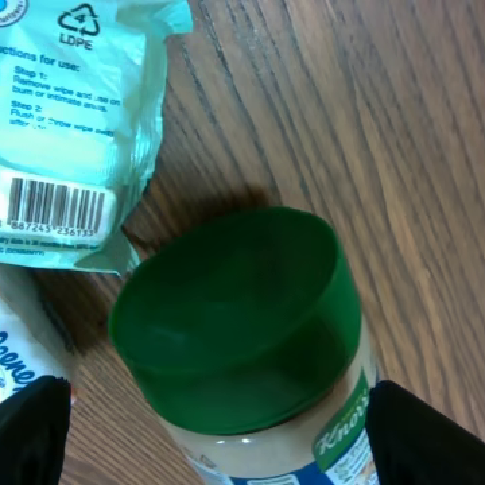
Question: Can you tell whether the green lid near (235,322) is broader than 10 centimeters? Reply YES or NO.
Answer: NO

